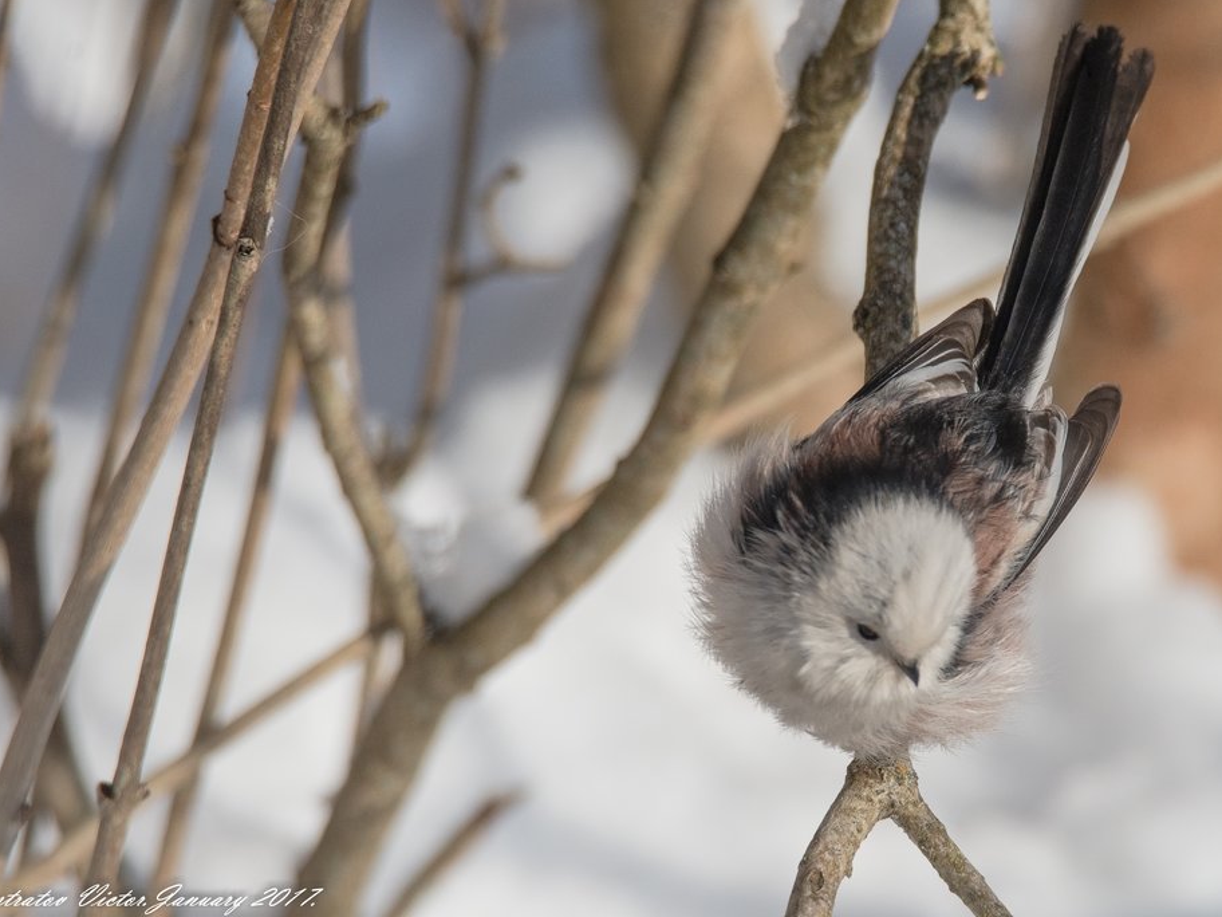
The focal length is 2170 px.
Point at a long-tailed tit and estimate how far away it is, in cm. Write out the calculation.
Pixel: (930, 479)
Opposite edges: (801, 729), (1148, 54)
Size in the image = sqrt((1148 - 801)^2 + (729 - 54)^2) = 759 px
True size: about 12.5 cm
Distance from the camera = focal length * true size / size in the image = 2170 * 12.5 / 759 = 35.7 cm
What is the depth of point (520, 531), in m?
0.43
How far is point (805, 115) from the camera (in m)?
0.36
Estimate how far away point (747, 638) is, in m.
0.35
